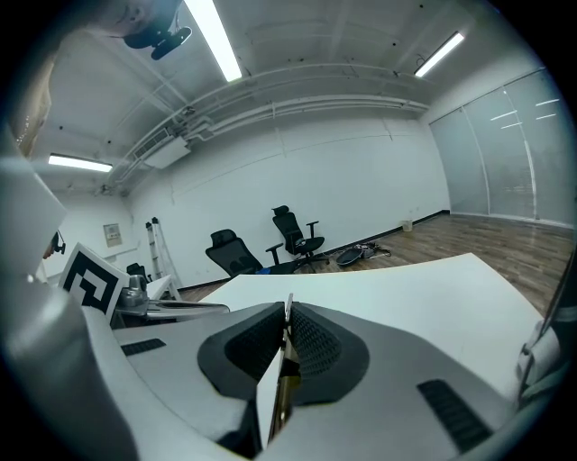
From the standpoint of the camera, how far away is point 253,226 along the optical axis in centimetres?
248.2

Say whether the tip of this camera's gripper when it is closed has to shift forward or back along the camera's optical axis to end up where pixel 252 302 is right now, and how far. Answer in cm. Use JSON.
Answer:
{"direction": "forward", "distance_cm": 29.4}

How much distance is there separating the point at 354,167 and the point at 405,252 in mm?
1800

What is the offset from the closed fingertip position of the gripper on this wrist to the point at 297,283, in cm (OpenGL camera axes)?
(3.9, -11.5, -34.8)

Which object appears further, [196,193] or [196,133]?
[196,193]

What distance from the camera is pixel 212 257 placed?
1326mm

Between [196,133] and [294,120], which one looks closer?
[196,133]

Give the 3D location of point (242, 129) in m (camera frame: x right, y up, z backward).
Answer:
(-0.899, 2.080, -2.204)

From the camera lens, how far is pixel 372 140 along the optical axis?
226.7 centimetres

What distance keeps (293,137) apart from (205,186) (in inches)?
77.11

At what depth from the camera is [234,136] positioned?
7.282 ft

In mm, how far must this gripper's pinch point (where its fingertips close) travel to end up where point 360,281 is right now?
333

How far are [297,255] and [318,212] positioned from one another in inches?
34.74

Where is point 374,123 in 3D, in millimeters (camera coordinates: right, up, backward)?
(1905, 2467, -2214)

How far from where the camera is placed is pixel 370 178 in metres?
2.385

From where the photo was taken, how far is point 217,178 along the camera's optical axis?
7.645 ft

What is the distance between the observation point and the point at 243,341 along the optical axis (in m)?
0.066

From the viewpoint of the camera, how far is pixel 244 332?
0.067 meters

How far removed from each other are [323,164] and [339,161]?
33.6cm

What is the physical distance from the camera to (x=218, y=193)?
7.780 ft

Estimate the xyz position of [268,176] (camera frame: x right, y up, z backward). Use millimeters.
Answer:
(-375, 1058, -2358)

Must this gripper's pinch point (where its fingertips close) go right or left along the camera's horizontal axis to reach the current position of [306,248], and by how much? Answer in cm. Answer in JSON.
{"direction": "right", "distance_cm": 28.6}

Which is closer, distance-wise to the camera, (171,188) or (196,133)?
(196,133)

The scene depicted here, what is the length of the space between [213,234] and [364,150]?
10.104 feet

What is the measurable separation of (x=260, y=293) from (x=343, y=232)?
7.937 feet
